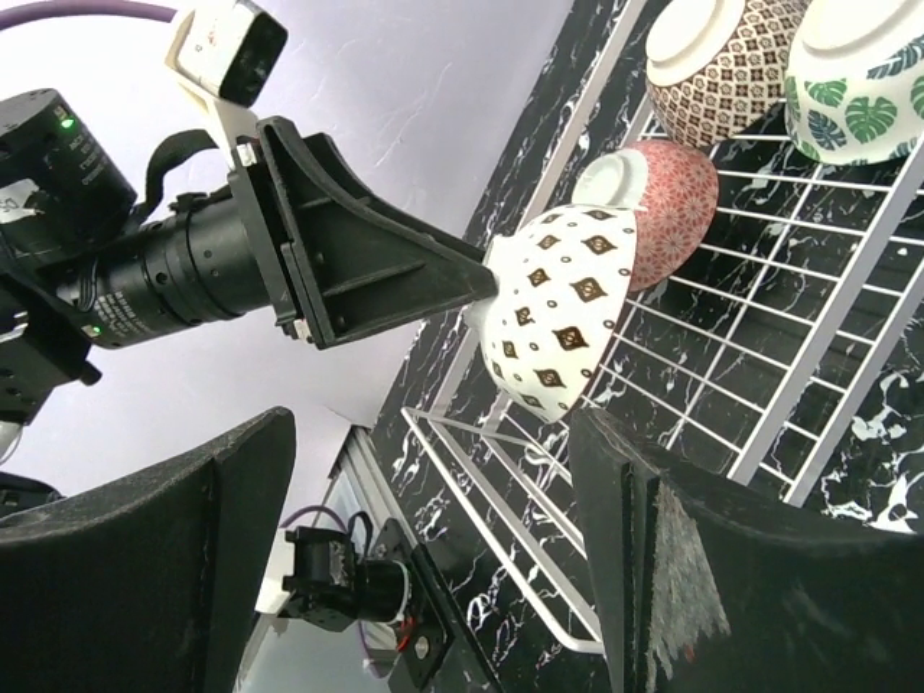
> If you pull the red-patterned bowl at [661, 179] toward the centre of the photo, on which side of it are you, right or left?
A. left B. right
A.
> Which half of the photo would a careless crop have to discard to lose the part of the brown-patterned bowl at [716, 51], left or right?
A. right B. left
A.
